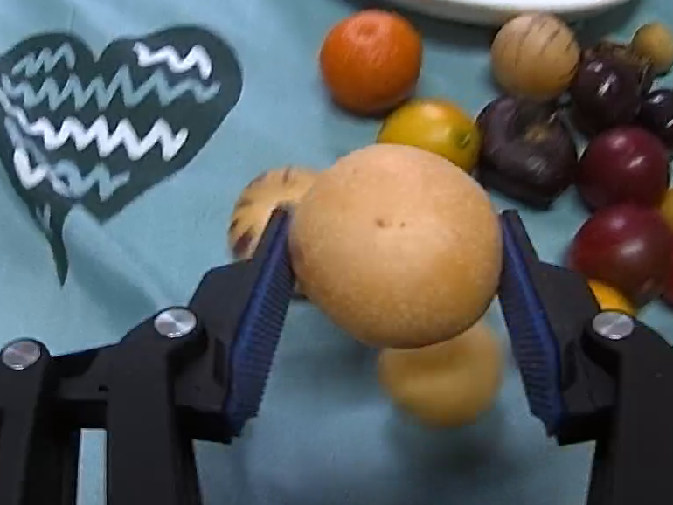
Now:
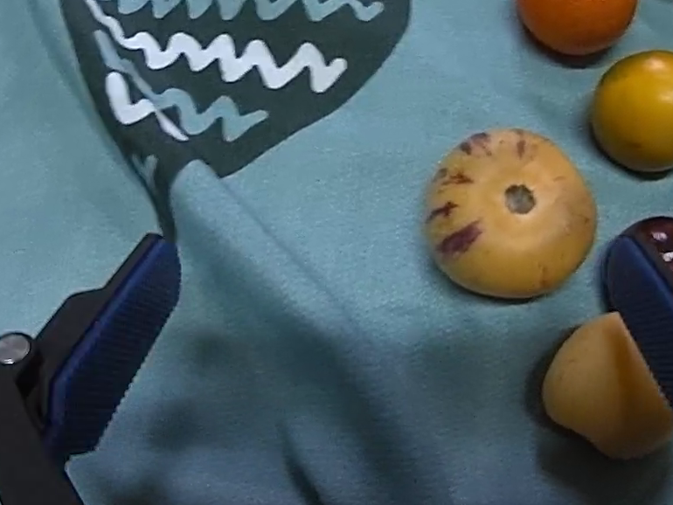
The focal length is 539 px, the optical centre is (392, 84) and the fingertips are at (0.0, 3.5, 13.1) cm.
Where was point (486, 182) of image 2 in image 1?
[260, 203]
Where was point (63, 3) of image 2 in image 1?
out of view
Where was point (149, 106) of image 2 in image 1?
[43, 171]
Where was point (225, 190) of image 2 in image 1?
[101, 229]
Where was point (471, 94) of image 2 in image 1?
[282, 150]
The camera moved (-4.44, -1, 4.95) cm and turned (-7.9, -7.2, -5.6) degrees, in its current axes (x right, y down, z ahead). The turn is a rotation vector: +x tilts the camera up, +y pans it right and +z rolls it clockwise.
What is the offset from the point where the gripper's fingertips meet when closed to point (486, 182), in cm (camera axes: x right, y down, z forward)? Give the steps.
Match in image 1: (260, 203)
Lens distortion: small
With the camera's turn undone = (260, 203) rotated by (7.9, 7.2, 5.6) degrees = (325, 116)
Disparity in x = 325 − 486 = -161 px
Pixels from centre = 325 − 392 = -67 px
Depth = (focal length × move right − pixels from centre × move ahead) ÷ disparity = (539 × (-4.44) − (-67) × 4.95) ÷ (-161) = (-2393.16 − (-331.65)) ÷ (-161) = -2061.51 ÷ (-161) = 12.8 cm
Right of the camera = (x − centre x) × depth ÷ focal length = (486 − 392) × 12.8 ÷ 539 = 2.2 cm
Down from the camera = (y − centre y) × depth ÷ focal length = (182 − 84) × 12.8 ÷ 539 = 2.3 cm
From the fingertips = (right, down, depth) − fingertips = (2.2, 2.3, 12.8) − (0.0, 3.5, 13.1) = (2.2, -1.2, -0.3) cm
Is that point where the fingertips would close? maybe
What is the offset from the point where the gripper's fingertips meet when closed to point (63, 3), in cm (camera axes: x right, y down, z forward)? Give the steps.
Match in image 1: out of view, so can't triangulate
Depth by eye ≈ 17.3 cm
Right of the camera ≈ -12.3 cm
Down from the camera ≈ -3.0 cm
From the fingertips = (right, down, depth) − fingertips = (-12.3, -3.0, 17.3) − (0.0, 3.5, 13.1) = (-12.3, -6.5, 4.2) cm
Is that point where the fingertips would close? no
